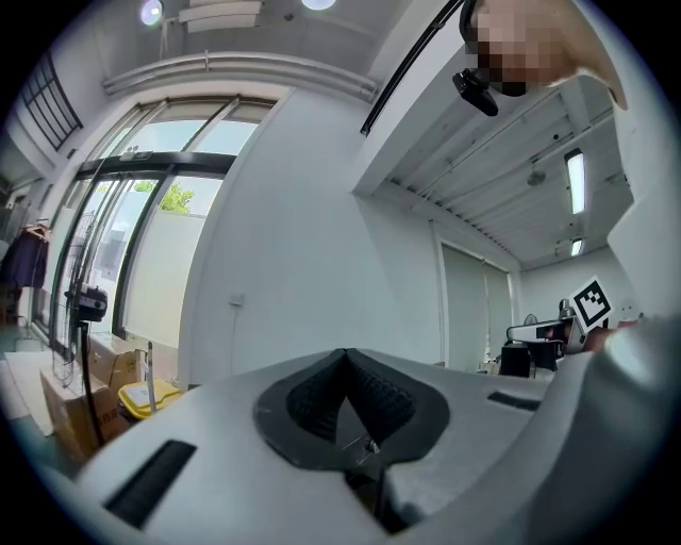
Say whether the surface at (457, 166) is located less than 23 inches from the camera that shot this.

No

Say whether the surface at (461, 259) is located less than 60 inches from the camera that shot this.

No

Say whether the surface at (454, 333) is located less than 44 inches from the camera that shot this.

No

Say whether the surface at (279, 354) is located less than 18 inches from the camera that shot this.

No

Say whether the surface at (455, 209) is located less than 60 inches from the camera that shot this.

No

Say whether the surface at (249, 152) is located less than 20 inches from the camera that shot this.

No

